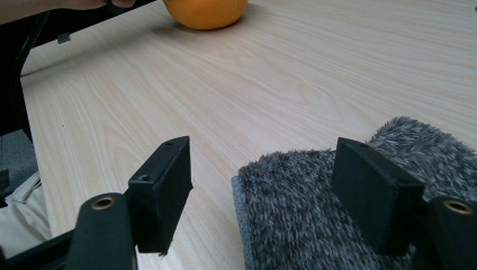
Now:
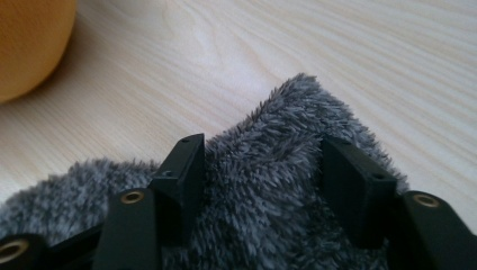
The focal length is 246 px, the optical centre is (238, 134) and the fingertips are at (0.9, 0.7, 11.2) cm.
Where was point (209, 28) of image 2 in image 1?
[331, 99]
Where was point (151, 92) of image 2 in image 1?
[295, 133]
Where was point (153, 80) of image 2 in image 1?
[296, 126]
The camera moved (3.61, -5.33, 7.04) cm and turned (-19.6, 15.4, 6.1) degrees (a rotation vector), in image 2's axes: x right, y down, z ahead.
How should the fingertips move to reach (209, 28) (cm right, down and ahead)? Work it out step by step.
In image 1: (331, 99)
Lens distortion: small
Without the rotation = (331, 99) rotated by (19.6, -15.4, -6.1) degrees = (258, 3)
Shift in x = 258 - 209 = 49 px
Pixels from centre = 258 - 238 = 20 px
Depth = (focal length · move right - pixels from centre · move ahead) / shift = (246 · 3.61 - 20 · 7.04) / 49 = (888.06 - 140.8) / 49 = 747.26 / 49 = 15.3 cm
Right of the camera = (x - centre x) · depth / focal length = (209 - 238) · 15.3 / 246 = -1.8 cm
Down from the camera = (y - centre y) · depth / focal length = (28 - 134) · 15.3 / 246 = -6.6 cm
Offset = (right, down, depth) - fingertips = (-1.8, -6.6, 15.3) - (0.9, 0.7, 11.2) = (-2.7, -7.3, 4.1) cm
Would closing now pinch that exact spot? no
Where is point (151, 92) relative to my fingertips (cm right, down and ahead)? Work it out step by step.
In image 1: (295, 133)
Lens distortion: small
Without the rotation = (295, 133) rotated by (19.6, -15.4, -6.1) degrees = (224, 43)
Shift in x = 224 - 151 = 73 px
Pixels from centre = 224 - 238 = -14 px
Depth = (focal length · move right - pixels from centre · move ahead) / shift = (246 · 3.61 - (-14) · 7.04) / 73 = (888.06 - (-98.56)) / 73 = 986.62 / 73 = 13.5 cm
Right of the camera = (x - centre x) · depth / focal length = (151 - 238) · 13.5 / 246 = -4.8 cm
Down from the camera = (y - centre y) · depth / focal length = (92 - 134) · 13.5 / 246 = -2.3 cm
Offset = (right, down, depth) - fingertips = (-4.8, -2.3, 13.5) - (0.9, 0.7, 11.2) = (-5.7, -3.0, 2.3) cm
Would closing now pinch that exact spot? no
